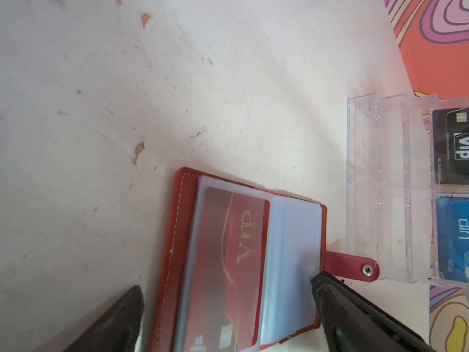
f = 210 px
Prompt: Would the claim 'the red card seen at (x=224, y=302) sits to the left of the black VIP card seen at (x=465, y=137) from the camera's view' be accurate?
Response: Yes.

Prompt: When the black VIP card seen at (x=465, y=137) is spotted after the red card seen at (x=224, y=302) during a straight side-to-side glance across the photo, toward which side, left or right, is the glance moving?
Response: Right.

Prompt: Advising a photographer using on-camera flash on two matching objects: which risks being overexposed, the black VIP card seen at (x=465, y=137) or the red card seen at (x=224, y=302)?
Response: The red card.

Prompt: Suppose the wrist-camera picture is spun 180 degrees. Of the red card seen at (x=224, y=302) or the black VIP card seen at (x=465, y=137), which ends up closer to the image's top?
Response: The red card.

